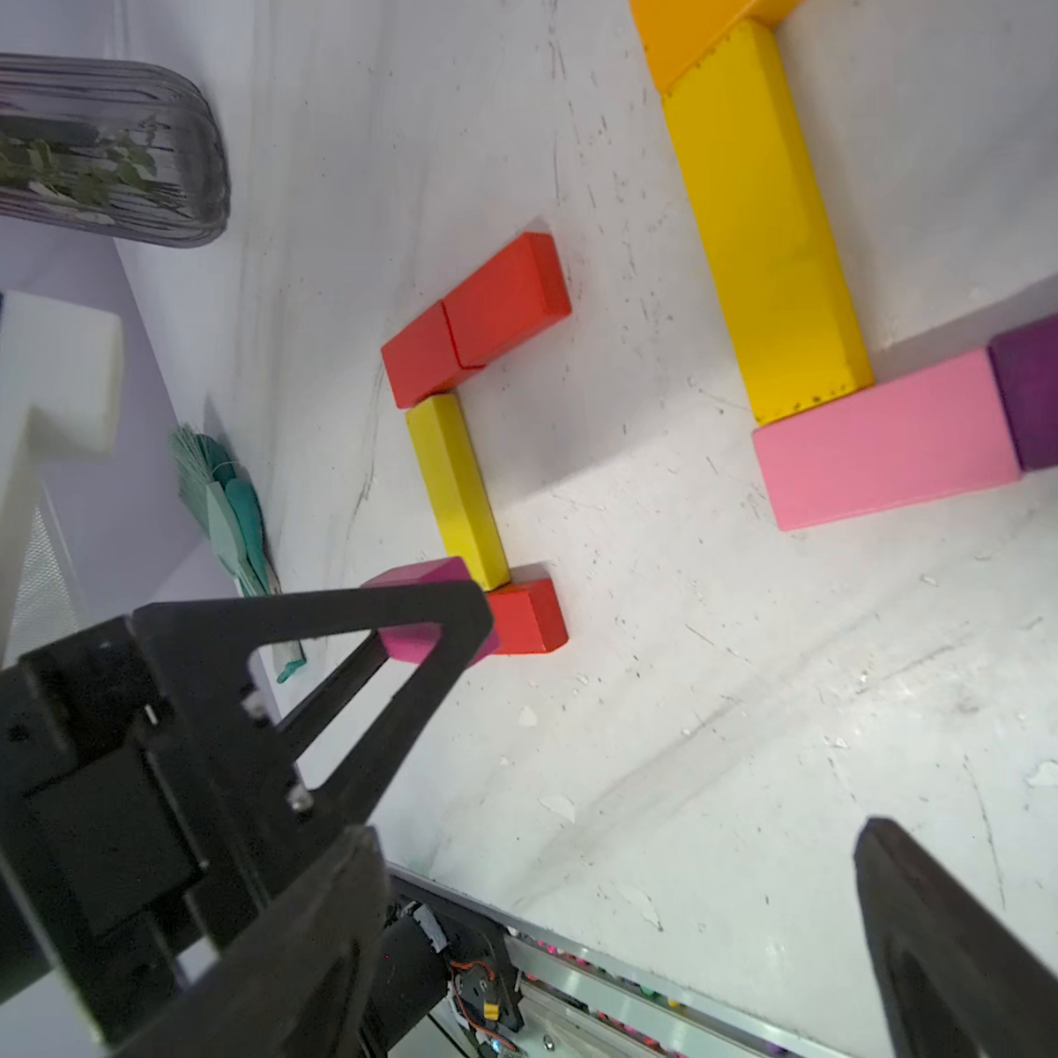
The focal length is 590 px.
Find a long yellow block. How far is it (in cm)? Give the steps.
Position in the image: (733, 122)
Edge pixels: (702, 238), (821, 203)
Apparent span = sqrt((821 - 702)^2 + (238 - 203)^2) = 124 px
Actual span ≈ 3.1 cm
Distance = focal length * actual span / apparent span = 590 * 3.1 / 124 = 14.8 cm
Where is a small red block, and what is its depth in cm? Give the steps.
Position in the image: (422, 365)
Edge pixels: (407, 327), (438, 392)
Apparent span = sqrt((438 - 407)^2 + (392 - 327)^2) = 72 px
Actual span ≈ 3.2 cm
Distance = focal length * actual span / apparent span = 590 * 3.2 / 72 = 26.2 cm
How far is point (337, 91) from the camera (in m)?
0.294
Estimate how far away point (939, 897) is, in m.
0.074
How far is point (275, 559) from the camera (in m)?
0.534
